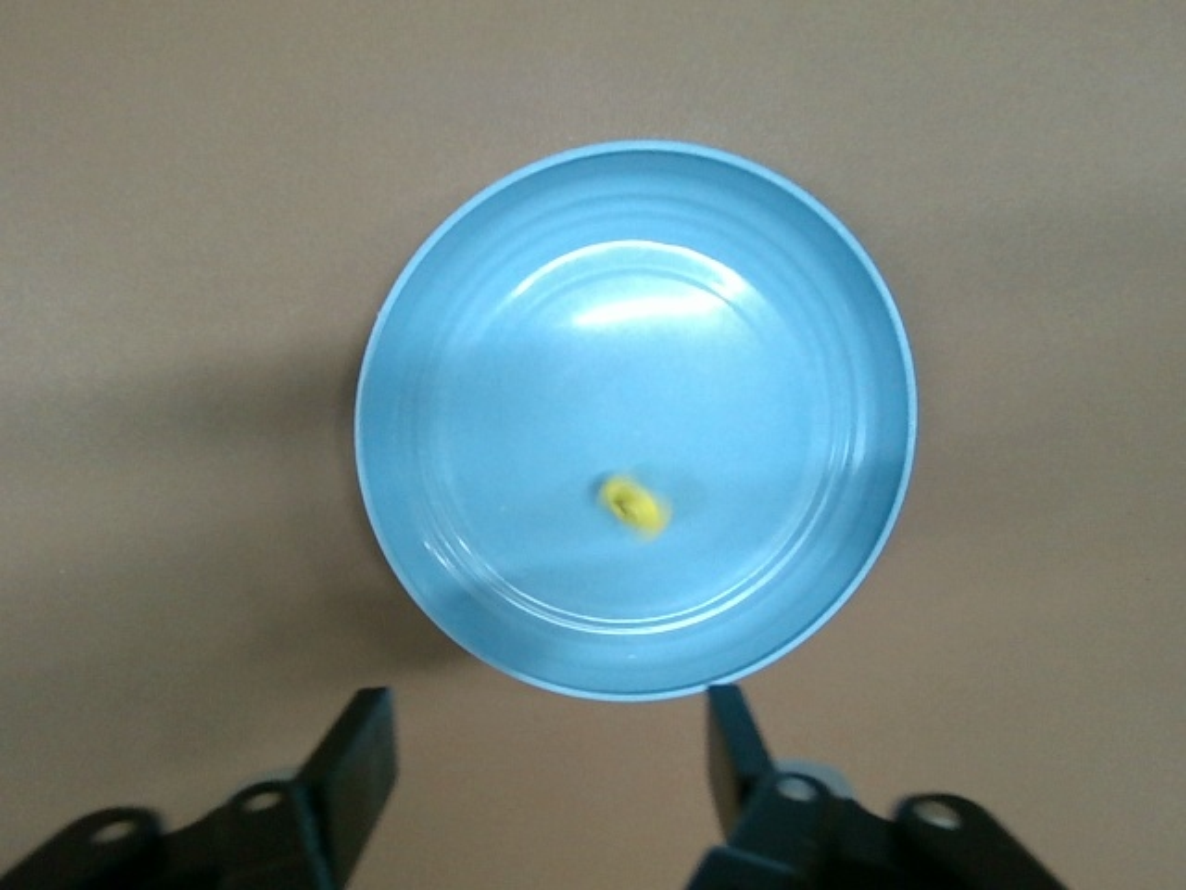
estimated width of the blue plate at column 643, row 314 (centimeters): 19.6
